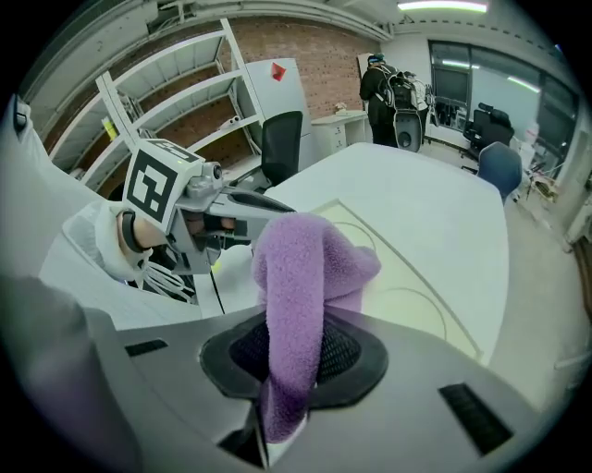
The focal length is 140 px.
1. Hey, which is nearer the camera, the cloth at x=302, y=277 or the point at x=240, y=170?
the cloth at x=302, y=277
2. Give me the direct distance from the cloth at x=302, y=277 to the point at x=314, y=157. (in centimetres) A rough figure will do.
185 cm
3. Please tell me the depth of the point at x=263, y=332 as seen from the camera. (in centimetres) A rough figure will do.
7 cm
4. What is the depth value of the point at x=275, y=301? (in centimetres) A rough figure will do.
7 cm
5. What is the depth value of the point at x=314, y=157? (in centimetres) A rough figure will do.
161 cm
6. Quick one: the point at x=279, y=278 or the point at x=307, y=135, which is farther out from the camera?
the point at x=307, y=135
